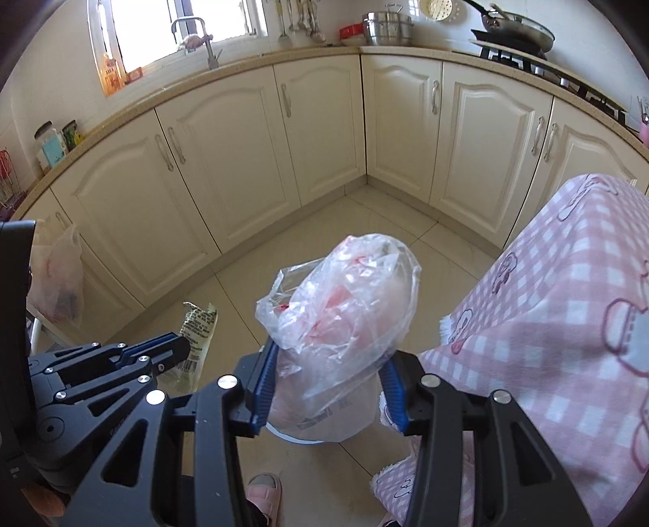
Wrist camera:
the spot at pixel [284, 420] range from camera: 104 millimetres
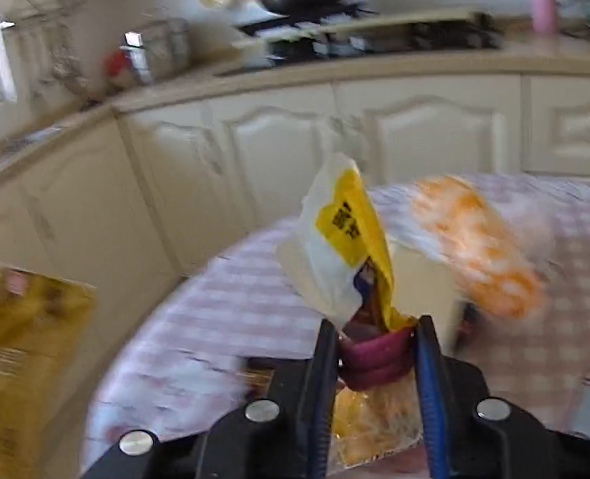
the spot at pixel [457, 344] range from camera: 260 millimetres
